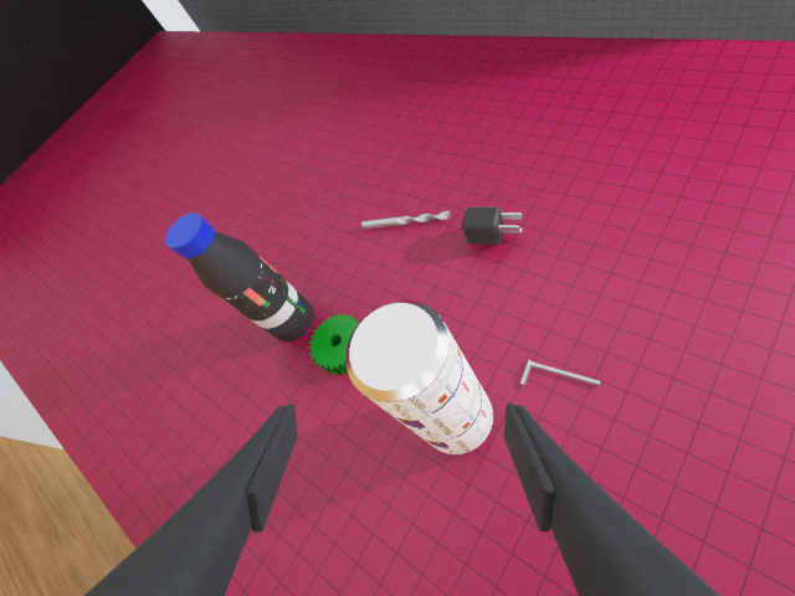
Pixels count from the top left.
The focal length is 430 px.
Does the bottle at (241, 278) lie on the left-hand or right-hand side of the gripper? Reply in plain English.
To bring the tool in line with the bottle at (241, 278), nudge it left.
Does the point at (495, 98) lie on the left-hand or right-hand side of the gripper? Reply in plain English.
To bring the tool in line with the point at (495, 98), nudge it right.
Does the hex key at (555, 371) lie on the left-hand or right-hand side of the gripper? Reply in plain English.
To bring the tool in line with the hex key at (555, 371), nudge it right.
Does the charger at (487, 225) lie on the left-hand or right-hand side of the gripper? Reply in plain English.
To bring the tool in line with the charger at (487, 225), nudge it right.
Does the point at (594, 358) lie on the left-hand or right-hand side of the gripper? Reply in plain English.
To bring the tool in line with the point at (594, 358), nudge it right.
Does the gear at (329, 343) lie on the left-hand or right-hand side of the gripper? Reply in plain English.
To bring the tool in line with the gear at (329, 343), nudge it left.
